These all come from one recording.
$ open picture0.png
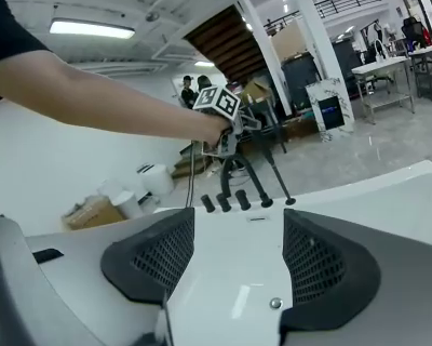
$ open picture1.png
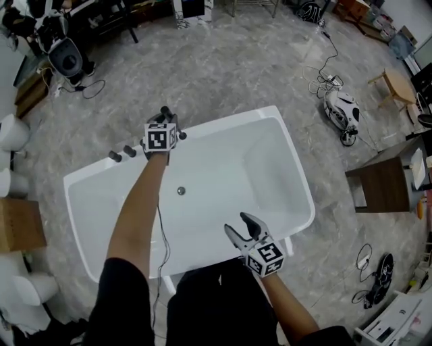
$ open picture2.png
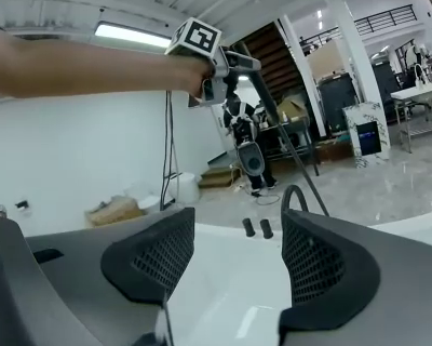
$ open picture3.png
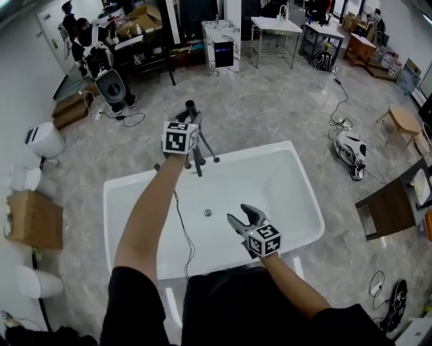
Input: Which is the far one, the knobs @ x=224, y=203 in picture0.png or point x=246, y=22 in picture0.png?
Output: Point x=246, y=22 in picture0.png.
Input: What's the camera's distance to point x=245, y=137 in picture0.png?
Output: 8.8 ft.
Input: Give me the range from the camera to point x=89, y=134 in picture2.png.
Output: 7.9 ft.
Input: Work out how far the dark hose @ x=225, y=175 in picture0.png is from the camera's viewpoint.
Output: 1.6 ft.
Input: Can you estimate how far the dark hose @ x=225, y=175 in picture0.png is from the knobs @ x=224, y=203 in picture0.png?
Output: 1.0 ft.
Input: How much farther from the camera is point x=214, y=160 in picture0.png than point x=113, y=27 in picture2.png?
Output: 7.4 ft.
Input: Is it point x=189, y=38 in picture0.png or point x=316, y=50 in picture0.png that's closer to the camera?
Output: Point x=316, y=50 in picture0.png.
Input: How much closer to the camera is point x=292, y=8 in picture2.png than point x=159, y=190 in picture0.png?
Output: 4.9 ft.
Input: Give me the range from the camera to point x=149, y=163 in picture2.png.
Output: 10.4 ft.
